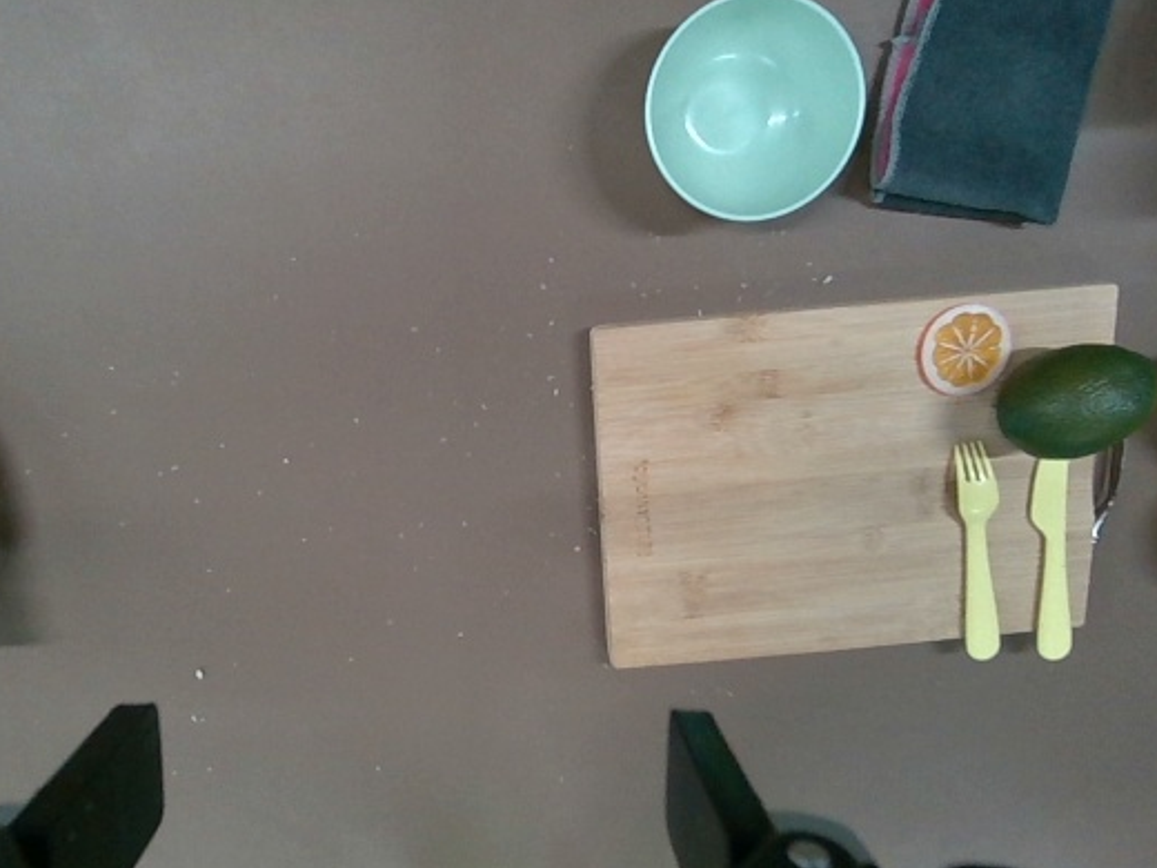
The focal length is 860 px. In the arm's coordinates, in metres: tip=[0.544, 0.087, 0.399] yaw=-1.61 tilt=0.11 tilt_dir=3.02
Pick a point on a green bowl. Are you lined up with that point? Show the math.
Green bowl: at (757, 81)
Going straight down, the gripper lands at: (461, 369)
Offset right in the image ≈ 0.173 m
Offset up in the image ≈ 0.170 m
Image right, in the arm's axes = (cos(yaw), sin(yaw)) = (cos(-1.61), sin(-1.61)) = (-0.039, -0.999)
Image up, in the arm's axes = (-sin(yaw), cos(yaw)) = (0.999, -0.039)
Move = offset right × image right + offset up × image up = 0.173 × (-0.039, -0.999) + 0.170 × (0.999, -0.039) = (0.163, -0.179) m
Goal = tip + move = (0.544, 0.087) + (0.163, -0.179) = (0.707, -0.092) m
Length of the move = √(0.163² + (-0.179)²) = 0.242 m
Lined up (within 0.02 m)? 0.242 ≥ 0.02, so no
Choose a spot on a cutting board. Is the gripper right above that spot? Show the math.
Cutting board: at (777, 468)
Going straight down, the gripper lands at: (461, 369)
Offset right in the image ≈ 0.203 m
Offset up in the image ≈ -0.065 m
Image right, in the arm's axes = (cos(yaw), sin(yaw)) = (cos(-1.61), sin(-1.61)) = (-0.039, -0.999)
Image up, in the arm's axes = (-sin(yaw), cos(yaw)) = (0.999, -0.039)
Move = offset right × image right + offset up × image up = 0.203 × (-0.039, -0.999) + (-0.065) × (0.999, -0.039) = (-0.073, -0.200) m
Goal = tip + move = (0.544, 0.087) + (-0.073, -0.200) = (0.471, -0.113) m
Length of the move = √((-0.073)² + (-0.200)²) = 0.213 m
Lined up (within 0.02 m)? 0.213 ≥ 0.02, so no
